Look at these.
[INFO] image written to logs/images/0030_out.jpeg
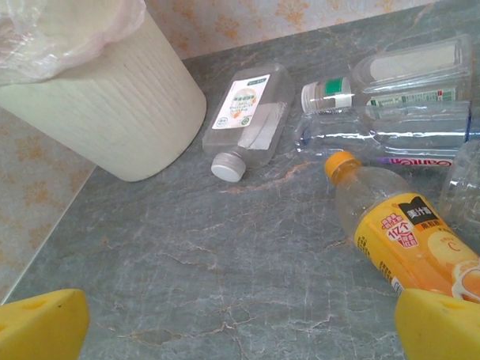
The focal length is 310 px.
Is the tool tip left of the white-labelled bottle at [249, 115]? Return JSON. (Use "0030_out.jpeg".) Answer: {"estimate": true}
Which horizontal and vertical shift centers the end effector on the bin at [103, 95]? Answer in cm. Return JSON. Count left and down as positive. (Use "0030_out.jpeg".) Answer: {"left_cm": 17.3, "down_cm": -0.7}
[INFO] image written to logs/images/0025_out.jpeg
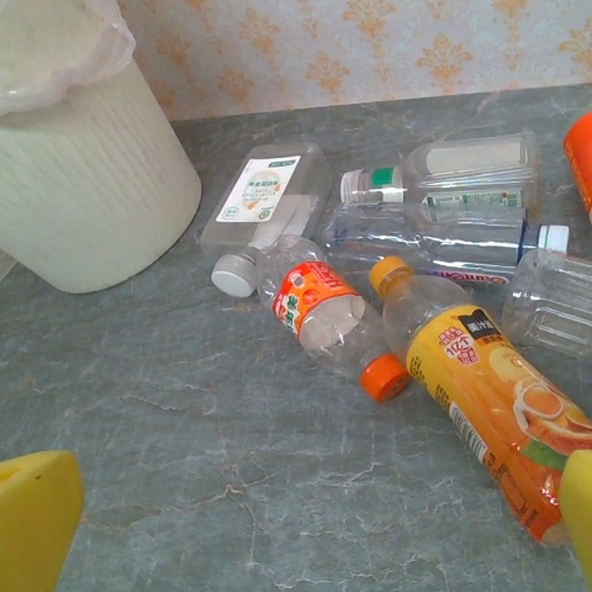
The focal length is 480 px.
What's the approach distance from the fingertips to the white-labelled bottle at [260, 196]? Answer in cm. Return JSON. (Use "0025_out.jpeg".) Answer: {"estimate_cm": 37.7}
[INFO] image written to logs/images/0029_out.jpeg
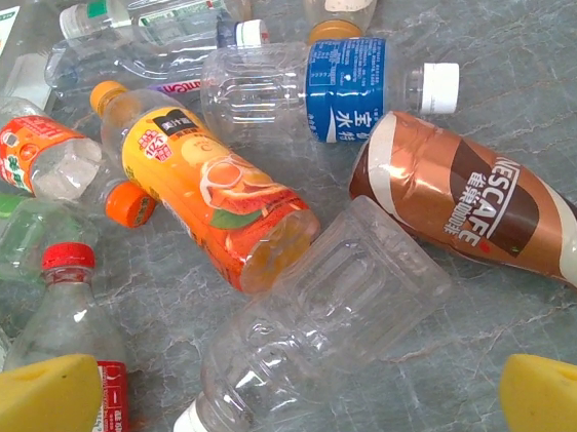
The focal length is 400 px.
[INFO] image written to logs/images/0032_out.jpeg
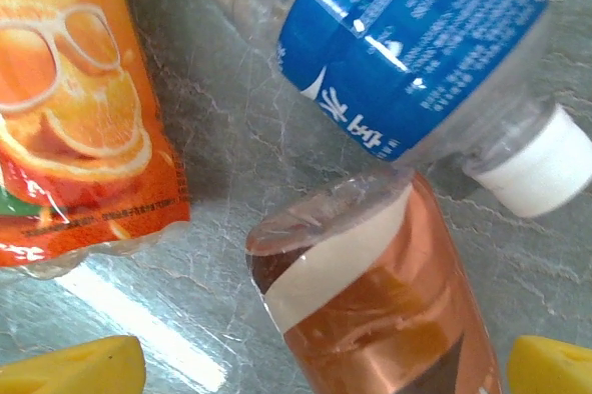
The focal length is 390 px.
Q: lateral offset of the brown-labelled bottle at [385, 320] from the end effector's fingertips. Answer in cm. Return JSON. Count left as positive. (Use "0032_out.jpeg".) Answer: {"left_cm": -1.4}
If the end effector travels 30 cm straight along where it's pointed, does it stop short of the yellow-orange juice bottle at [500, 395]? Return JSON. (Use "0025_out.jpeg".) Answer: {"estimate": false}
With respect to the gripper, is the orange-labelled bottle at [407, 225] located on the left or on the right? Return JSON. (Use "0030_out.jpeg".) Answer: {"estimate": "right"}
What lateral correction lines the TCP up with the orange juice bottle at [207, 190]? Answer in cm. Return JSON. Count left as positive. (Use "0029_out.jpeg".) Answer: {"left_cm": 5.1}
